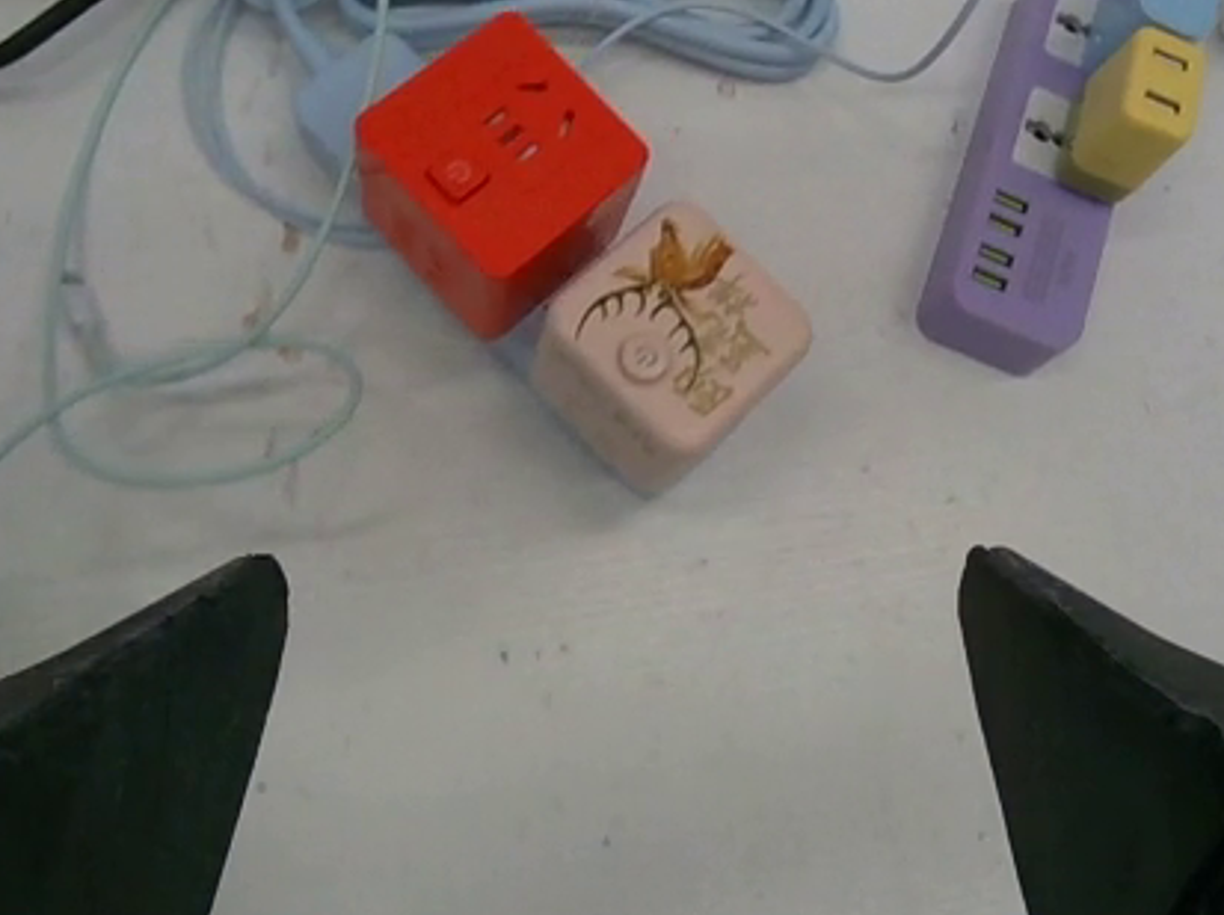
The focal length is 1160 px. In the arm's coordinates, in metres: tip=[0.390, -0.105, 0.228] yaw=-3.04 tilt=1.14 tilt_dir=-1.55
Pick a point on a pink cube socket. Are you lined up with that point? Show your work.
Pink cube socket: pixel (671, 344)
Spot straight below the gripper: (539, 660)
Offset right in the image ~ 0.027 m
Offset up in the image ~ 0.076 m
Image right, in the arm's axes = (cos(yaw), sin(yaw)) = (cos(-3.04), sin(-3.04)) = (-0.995, -0.101)
Image up, in the arm's axes = (-sin(yaw), cos(yaw)) = (0.101, -0.995)
Move = offset right * image right + offset up * image up = 0.027 * (-0.995, -0.101) + 0.076 * (0.101, -0.995) = (-0.019, -0.078) m
Goal = tip + move = (0.390, -0.105) + (-0.019, -0.078) = (0.371, -0.183) m
Distance to move = sqrt((-0.019)**2 + (-0.078)**2) = 0.080 m
Lined up (within 0.02 m)? 0.080 >= 0.02, so no
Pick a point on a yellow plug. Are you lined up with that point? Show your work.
Yellow plug: pixel (1139, 116)
Spot straight below the gripper: (539, 660)
Offset right in the image ~ 0.178 m
Offset up in the image ~ 0.163 m
Image right, in the arm's axes = (cos(yaw), sin(yaw)) = (cos(-3.04), sin(-3.04)) = (-0.995, -0.101)
Image up, in the arm's axes = (-sin(yaw), cos(yaw)) = (0.101, -0.995)
Move = offset right * image right + offset up * image up = 0.178 * (-0.995, -0.101) + 0.163 * (0.101, -0.995) = (-0.161, -0.180) m
Goal = tip + move = (0.390, -0.105) + (-0.161, -0.180) = (0.229, -0.285) m
Distance to move = sqrt((-0.161)**2 + (-0.180)**2) = 0.241 m
Lined up (within 0.02 m)? 0.241 >= 0.02, so no
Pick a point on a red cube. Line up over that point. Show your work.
Red cube: pixel (499, 170)
Spot straight below the gripper: (539, 660)
Offset right in the image ~ -0.019 m
Offset up in the image ~ 0.121 m
Image right, in the arm's axes = (cos(yaw), sin(yaw)) = (cos(-3.04), sin(-3.04)) = (-0.995, -0.101)
Image up, in the arm's axes = (-sin(yaw), cos(yaw)) = (0.101, -0.995)
Move = offset right * image right + offset up * image up = -0.019 * (-0.995, -0.101) + 0.121 * (0.101, -0.995) = (0.031, -0.118) m
Goal = tip + move = (0.390, -0.105) + (0.031, -0.118) = (0.421, -0.223) m
Distance to move = sqrt(0.031**2 + (-0.118)**2) = 0.122 m
Lined up already (within 0.02 m)? 0.122 >= 0.02, so no
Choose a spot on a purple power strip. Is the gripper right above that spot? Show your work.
Purple power strip: pixel (1023, 220)
Spot straight below the gripper: (539, 660)
Offset right in the image ~ 0.160 m
Offset up in the image ~ 0.147 m
Image right, in the arm's axes = (cos(yaw), sin(yaw)) = (cos(-3.04), sin(-3.04)) = (-0.995, -0.101)
Image up, in the arm's axes = (-sin(yaw), cos(yaw)) = (0.101, -0.995)
Move = offset right * image right + offset up * image up = 0.160 * (-0.995, -0.101) + 0.147 * (0.101, -0.995) = (-0.144, -0.162) m
Goal = tip + move = (0.390, -0.105) + (-0.144, -0.162) = (0.246, -0.267) m
Distance to move = sqrt((-0.144)**2 + (-0.162)**2) = 0.217 m
Lined up (within 0.02 m)? 0.217 >= 0.02, so no
